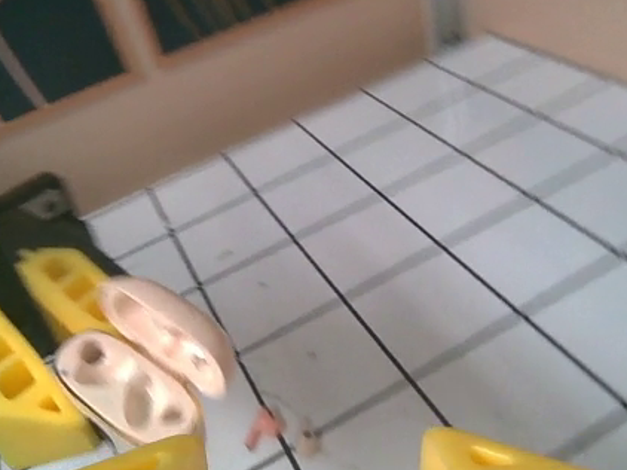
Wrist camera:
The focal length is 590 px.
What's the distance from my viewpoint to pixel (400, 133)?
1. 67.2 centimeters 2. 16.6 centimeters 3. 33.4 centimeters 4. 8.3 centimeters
1. 67.2 centimeters

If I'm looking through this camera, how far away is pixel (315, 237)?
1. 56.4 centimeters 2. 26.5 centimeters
1. 56.4 centimeters

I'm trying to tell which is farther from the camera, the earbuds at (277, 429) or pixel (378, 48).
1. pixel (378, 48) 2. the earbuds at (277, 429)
1. pixel (378, 48)

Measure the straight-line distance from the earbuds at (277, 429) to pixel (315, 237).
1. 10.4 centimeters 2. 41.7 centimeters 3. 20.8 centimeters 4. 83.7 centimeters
3. 20.8 centimeters

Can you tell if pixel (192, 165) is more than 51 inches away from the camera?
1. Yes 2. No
2. No

